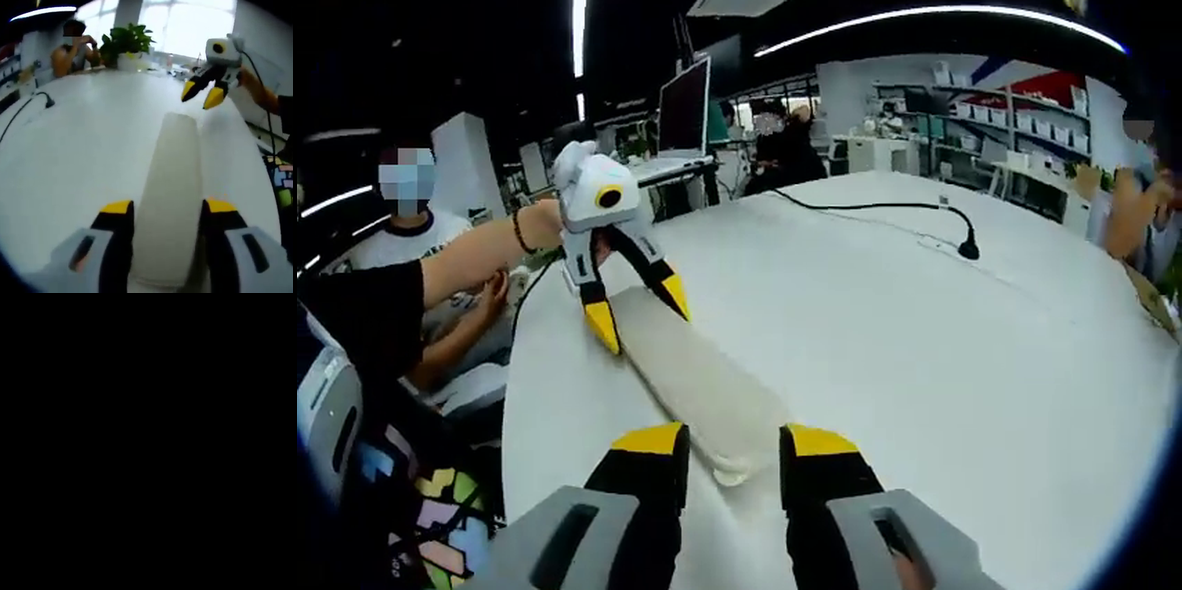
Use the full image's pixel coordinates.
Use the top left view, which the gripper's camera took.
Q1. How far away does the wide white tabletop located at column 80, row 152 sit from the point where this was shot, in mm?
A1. 180 mm

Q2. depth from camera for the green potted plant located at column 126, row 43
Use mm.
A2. 640 mm

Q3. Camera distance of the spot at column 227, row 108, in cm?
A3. 36.2 cm

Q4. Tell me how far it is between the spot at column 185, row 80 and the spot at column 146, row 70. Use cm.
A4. 33.1 cm

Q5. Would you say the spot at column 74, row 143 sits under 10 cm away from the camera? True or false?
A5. False

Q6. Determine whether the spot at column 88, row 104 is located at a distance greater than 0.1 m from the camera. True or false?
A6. True

